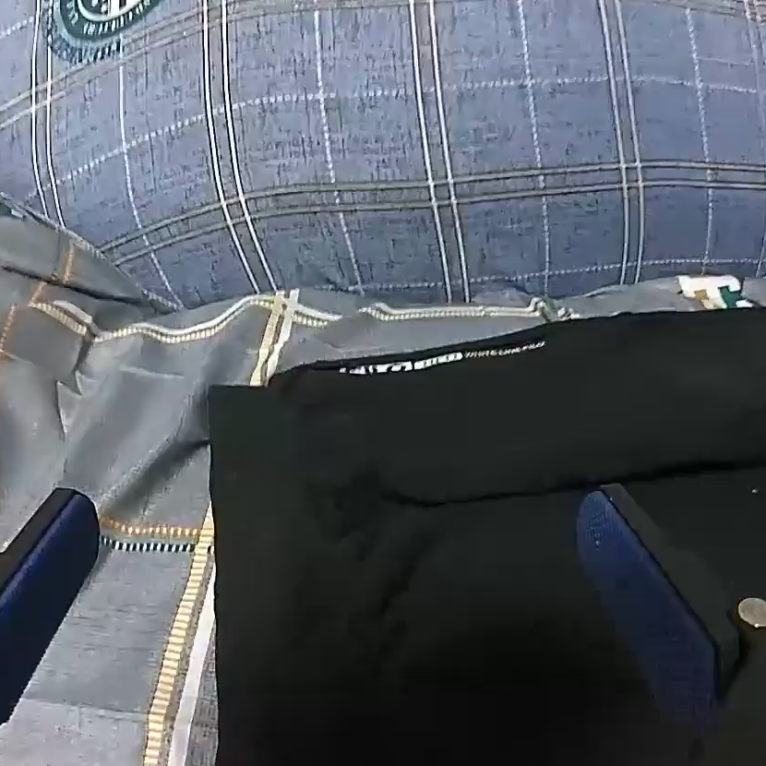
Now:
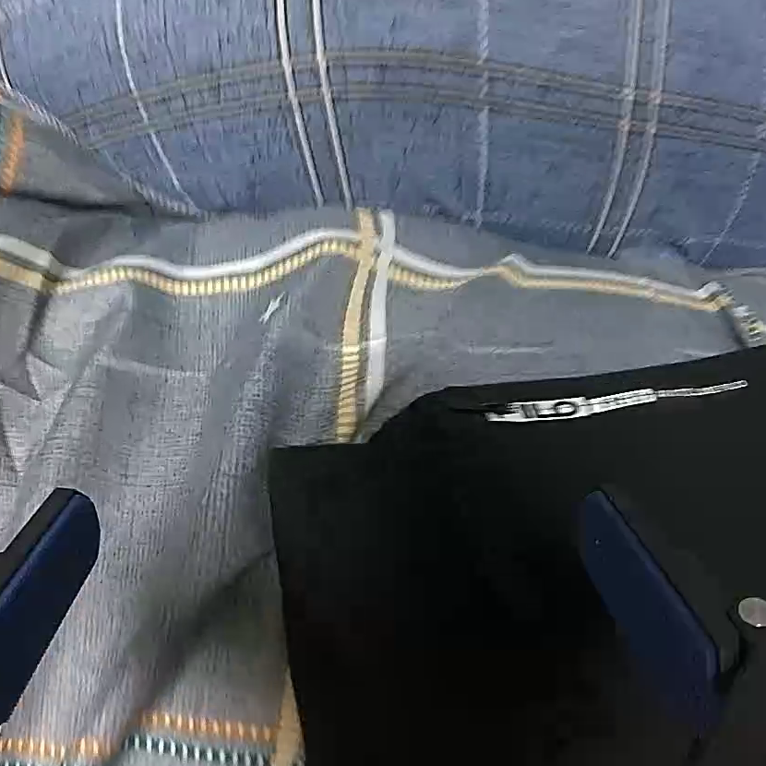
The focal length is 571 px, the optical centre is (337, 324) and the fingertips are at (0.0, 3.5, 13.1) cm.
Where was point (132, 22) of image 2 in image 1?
[136, 185]
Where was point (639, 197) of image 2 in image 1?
[464, 251]
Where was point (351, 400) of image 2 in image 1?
[261, 371]
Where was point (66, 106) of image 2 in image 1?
[100, 239]
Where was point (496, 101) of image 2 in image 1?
[346, 205]
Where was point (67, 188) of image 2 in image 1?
[102, 287]
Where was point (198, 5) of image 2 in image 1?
[172, 172]
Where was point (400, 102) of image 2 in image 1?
[290, 215]
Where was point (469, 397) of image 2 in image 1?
[330, 364]
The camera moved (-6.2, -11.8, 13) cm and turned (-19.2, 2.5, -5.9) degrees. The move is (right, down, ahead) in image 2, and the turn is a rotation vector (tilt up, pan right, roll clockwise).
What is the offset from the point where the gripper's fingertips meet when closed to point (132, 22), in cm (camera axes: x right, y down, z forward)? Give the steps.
Match in image 1: (136, 185)
Lens distortion: too large to triangulate
Depth: about 21.0 cm
Right of the camera: about -8.8 cm
Down from the camera: about -13.0 cm
From the fingertips = (right, down, depth) - fingertips = (-8.8, -13.0, 21.0) - (0.0, 3.5, 13.1) = (-8.8, -16.5, 7.9) cm
Is that point where the fingertips would close? no
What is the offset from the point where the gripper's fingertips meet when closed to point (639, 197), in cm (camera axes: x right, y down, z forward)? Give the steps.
Match in image 1: (464, 251)
Lens distortion: too large to triangulate
Depth: about 25.6 cm
Right of the camera: about 15.4 cm
Down from the camera: about -6.5 cm
From the fingertips = (right, down, depth) - fingertips = (15.4, -6.5, 25.6) - (0.0, 3.5, 13.1) = (15.4, -10.0, 12.5) cm
Is that point where the fingertips would close? no
